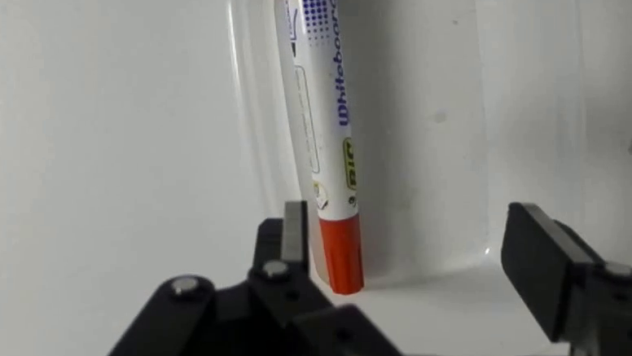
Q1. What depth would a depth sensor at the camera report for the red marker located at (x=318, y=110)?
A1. ~23.3 cm

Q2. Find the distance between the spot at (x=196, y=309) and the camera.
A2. ~11.0 cm

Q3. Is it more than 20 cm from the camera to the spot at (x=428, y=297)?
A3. yes

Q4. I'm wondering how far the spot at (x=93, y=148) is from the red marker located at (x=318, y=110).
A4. ~9.4 cm

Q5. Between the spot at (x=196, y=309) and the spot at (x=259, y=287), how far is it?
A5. ~1.4 cm

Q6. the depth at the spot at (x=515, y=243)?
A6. ~16.4 cm

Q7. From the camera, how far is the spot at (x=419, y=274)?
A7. ~27.4 cm

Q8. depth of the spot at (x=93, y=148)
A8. ~24.3 cm

